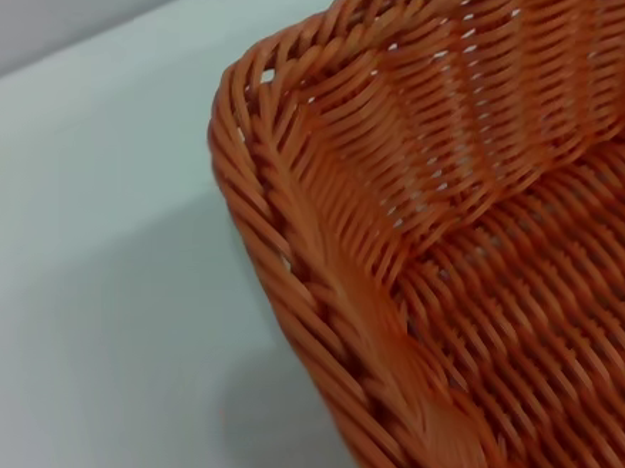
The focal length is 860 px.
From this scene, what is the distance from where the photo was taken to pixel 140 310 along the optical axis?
0.37 metres

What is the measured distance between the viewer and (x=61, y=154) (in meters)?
0.40

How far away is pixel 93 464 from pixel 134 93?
169mm

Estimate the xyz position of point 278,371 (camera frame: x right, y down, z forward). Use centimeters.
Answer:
(-1.4, 5.6, 35.4)

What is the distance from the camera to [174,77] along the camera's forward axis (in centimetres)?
40.8

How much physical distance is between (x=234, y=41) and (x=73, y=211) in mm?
110

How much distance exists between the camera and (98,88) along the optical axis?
0.41 metres

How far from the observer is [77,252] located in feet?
1.26

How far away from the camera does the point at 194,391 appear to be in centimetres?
35.3

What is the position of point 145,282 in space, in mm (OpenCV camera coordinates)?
(-72, 21, 376)

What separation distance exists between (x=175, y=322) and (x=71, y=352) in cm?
4.5

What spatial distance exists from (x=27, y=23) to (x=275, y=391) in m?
0.20

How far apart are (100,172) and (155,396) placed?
108 mm

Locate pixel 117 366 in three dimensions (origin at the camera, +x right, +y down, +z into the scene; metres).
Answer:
(-0.081, 0.055, 0.360)

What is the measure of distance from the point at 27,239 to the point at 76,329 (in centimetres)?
5.1

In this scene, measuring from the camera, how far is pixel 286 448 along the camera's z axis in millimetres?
340

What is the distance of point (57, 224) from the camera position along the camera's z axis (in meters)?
0.39

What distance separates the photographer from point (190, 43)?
41.4 centimetres
